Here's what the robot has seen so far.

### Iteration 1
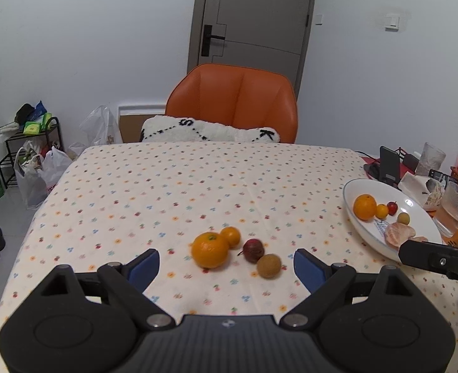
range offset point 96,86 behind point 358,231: 107 cm.

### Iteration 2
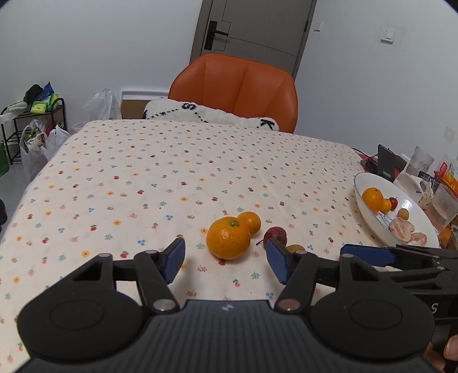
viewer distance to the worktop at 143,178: 25 cm.

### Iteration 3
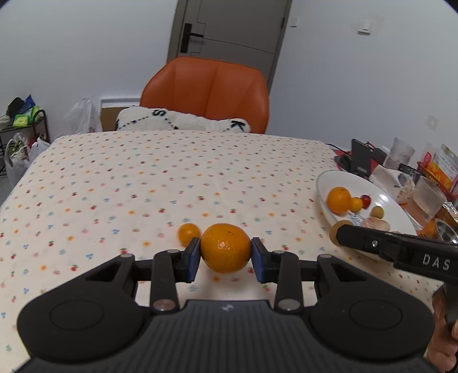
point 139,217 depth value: 23 cm.

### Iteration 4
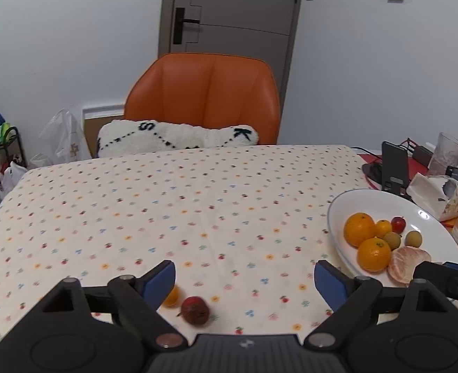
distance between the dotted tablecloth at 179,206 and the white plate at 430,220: 36 cm.
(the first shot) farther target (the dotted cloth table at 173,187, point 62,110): Point 62,110.

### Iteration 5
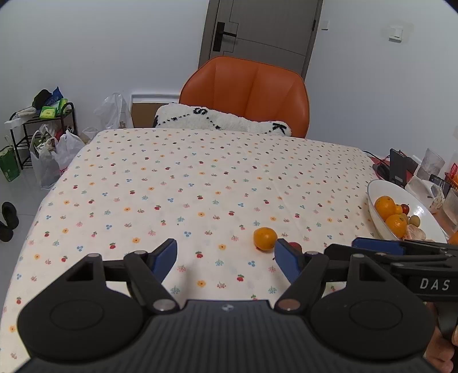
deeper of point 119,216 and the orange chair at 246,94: The orange chair at 246,94.
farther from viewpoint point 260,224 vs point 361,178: Point 361,178.
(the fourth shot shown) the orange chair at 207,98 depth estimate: 78 cm.
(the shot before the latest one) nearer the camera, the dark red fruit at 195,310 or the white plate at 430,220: The dark red fruit.
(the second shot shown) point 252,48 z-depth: 135 cm.
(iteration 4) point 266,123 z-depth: 68 cm.
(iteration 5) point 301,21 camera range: 121 cm.
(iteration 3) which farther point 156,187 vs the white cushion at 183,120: The white cushion at 183,120.
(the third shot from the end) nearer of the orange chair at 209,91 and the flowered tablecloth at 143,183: The flowered tablecloth.
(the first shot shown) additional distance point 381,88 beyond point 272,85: 17 cm.
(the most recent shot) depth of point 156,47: 120 cm.
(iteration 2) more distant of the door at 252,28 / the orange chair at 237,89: The door.
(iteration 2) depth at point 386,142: 83 cm.
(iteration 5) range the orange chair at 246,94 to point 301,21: 120 cm.
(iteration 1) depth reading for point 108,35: 118 cm.
